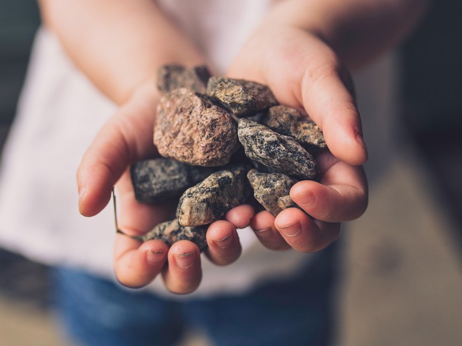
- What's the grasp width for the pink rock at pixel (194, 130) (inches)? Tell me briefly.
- Maybe 1.7 inches.
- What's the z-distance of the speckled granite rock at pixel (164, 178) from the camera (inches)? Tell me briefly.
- Maybe 13.6 inches.
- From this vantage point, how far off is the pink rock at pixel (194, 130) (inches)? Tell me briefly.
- 13.5 inches or so.
